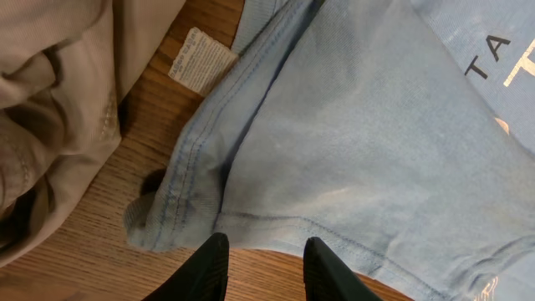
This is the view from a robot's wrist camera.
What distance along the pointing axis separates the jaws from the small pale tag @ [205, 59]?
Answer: About 6.8 centimetres.
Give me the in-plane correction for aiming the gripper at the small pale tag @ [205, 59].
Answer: Left 3.0 centimetres and up 5.4 centimetres.
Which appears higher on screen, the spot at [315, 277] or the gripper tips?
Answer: The gripper tips.
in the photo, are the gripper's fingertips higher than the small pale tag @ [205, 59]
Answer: No.
